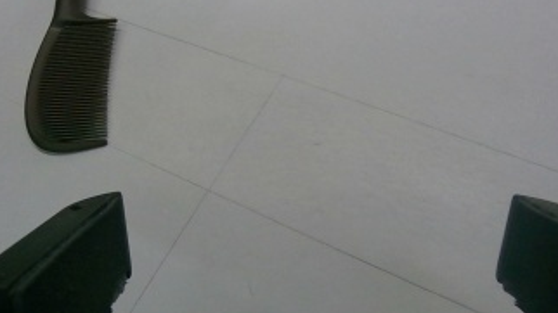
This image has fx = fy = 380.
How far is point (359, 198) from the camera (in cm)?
20.2
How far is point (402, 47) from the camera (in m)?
0.251
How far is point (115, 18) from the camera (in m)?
0.274
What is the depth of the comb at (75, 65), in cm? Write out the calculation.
Real size ≈ 4.7 cm
Opposite edges: (36, 63), (108, 68)
Apparent size = sqrt((108 - 36)^2 + (68 - 63)^2) = 72 px
Depth = focal length * real size / apparent size = 380 * 4.7 / 72 = 24.8 cm
